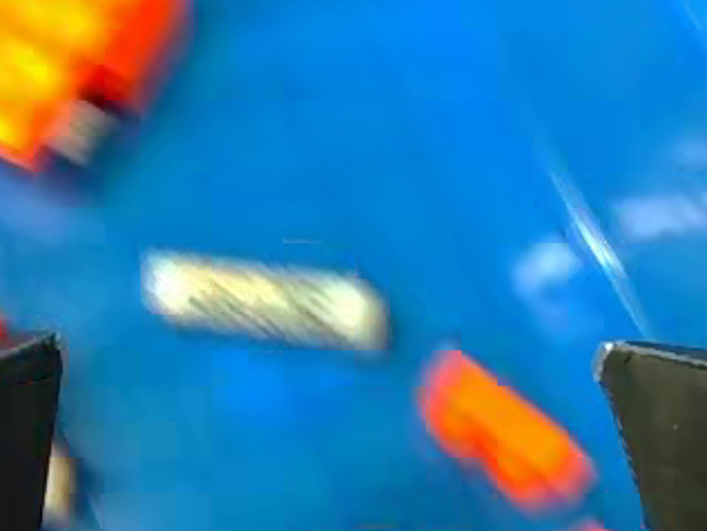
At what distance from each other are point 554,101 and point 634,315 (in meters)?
0.050

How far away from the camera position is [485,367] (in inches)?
7.15

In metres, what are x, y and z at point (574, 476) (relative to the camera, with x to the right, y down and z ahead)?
(0.042, 0.041, 0.170)

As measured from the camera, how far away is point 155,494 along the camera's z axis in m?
0.159

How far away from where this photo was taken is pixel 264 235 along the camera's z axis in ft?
0.614

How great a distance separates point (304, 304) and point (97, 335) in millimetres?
42

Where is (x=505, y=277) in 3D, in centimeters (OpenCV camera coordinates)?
(3.2, 0.3, 19.3)

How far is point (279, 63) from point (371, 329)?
6.9cm

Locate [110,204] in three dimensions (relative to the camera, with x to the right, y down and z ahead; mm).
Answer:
(-51, -13, 184)

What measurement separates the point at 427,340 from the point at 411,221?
1.09 inches

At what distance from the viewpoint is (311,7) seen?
0.216m

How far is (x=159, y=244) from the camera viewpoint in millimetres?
182

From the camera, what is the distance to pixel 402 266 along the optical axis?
19.0 centimetres

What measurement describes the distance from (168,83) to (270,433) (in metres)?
0.084

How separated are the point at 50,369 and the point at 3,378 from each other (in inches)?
0.78

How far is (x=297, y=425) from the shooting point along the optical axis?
0.170 m

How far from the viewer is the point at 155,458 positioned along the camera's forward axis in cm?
16.2

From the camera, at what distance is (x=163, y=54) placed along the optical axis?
20.3cm
